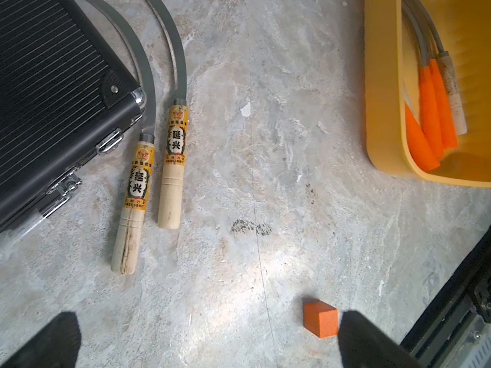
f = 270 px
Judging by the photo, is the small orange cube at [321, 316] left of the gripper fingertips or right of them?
Right
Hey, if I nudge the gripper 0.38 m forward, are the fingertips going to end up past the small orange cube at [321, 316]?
Yes
